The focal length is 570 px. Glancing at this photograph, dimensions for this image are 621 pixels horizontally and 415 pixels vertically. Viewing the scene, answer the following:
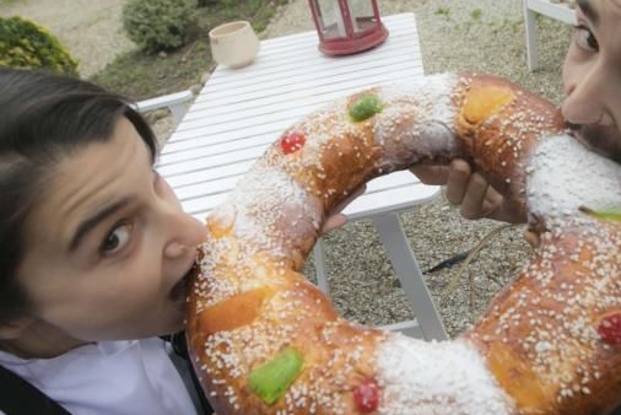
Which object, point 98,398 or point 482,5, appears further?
point 482,5

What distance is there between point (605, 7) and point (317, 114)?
32.3 inches

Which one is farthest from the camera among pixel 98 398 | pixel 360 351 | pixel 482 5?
pixel 482 5

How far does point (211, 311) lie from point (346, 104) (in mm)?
706

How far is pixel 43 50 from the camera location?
6.51 m

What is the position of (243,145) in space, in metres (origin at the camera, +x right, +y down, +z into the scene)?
(-0.32, -0.32, 3.03)

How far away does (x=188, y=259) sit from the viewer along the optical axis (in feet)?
4.30

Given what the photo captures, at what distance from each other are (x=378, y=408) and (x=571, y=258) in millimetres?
486

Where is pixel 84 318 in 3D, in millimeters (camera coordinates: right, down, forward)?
(-406, 207, 1145)

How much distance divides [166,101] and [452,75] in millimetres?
2551

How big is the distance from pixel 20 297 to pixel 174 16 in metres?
7.55

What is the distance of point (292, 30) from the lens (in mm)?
7855

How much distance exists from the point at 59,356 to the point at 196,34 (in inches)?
304

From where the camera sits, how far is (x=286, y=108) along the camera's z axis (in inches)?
129

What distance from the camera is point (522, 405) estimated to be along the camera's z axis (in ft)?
3.17

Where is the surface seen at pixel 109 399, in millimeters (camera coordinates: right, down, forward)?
(-419, 416, 1322)

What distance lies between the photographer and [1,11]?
1384 cm

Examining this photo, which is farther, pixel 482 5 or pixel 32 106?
pixel 482 5

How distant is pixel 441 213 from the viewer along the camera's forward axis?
4.05 m

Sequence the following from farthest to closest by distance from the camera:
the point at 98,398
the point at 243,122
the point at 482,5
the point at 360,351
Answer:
the point at 482,5
the point at 243,122
the point at 98,398
the point at 360,351

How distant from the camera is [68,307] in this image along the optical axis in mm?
1134

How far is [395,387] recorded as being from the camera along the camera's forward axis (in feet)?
3.36

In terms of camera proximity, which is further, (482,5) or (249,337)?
(482,5)
